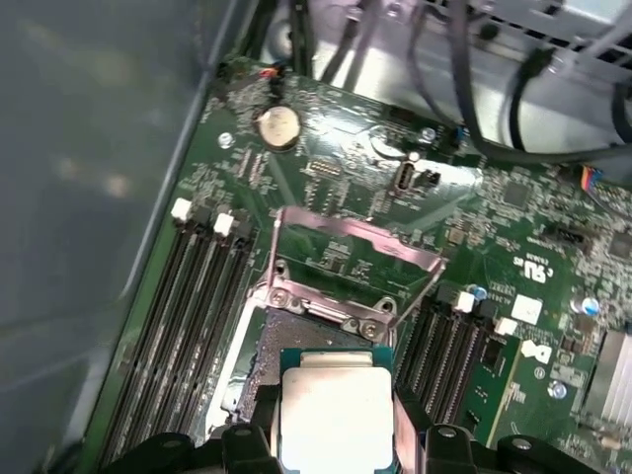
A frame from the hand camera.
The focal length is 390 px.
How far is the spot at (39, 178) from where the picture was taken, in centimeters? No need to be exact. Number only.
11
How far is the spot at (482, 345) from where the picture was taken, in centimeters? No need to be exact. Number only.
18
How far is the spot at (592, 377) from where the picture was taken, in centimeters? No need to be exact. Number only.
19
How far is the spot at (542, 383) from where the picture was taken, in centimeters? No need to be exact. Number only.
19
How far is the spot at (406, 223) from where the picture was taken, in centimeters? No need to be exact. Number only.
19
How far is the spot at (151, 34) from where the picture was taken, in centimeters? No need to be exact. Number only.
14
